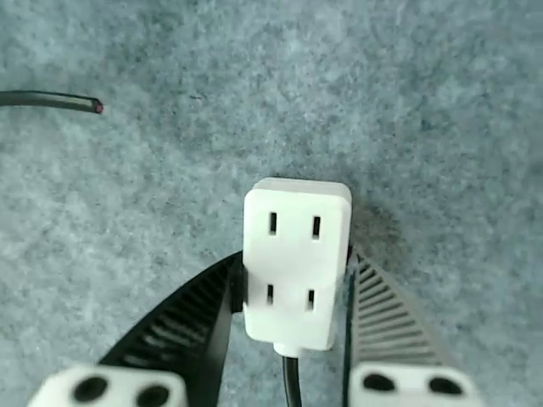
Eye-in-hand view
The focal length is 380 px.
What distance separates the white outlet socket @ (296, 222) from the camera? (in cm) 10.7 centimeters.
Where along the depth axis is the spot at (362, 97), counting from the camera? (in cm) 10.8 centimeters.
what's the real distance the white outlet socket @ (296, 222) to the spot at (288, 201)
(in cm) 0.6 centimeters.
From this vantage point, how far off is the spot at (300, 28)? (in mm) 105 millimeters.
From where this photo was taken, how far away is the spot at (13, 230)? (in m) 0.141 meters.
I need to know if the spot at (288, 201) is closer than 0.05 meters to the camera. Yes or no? No.
